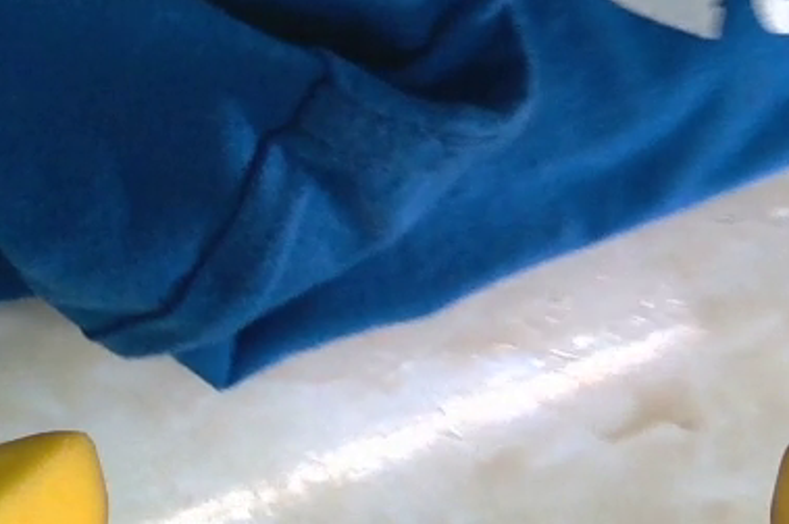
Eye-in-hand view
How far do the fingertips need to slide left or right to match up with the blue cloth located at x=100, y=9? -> Left 4.6 cm
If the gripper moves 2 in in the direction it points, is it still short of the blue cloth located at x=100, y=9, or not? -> Nope
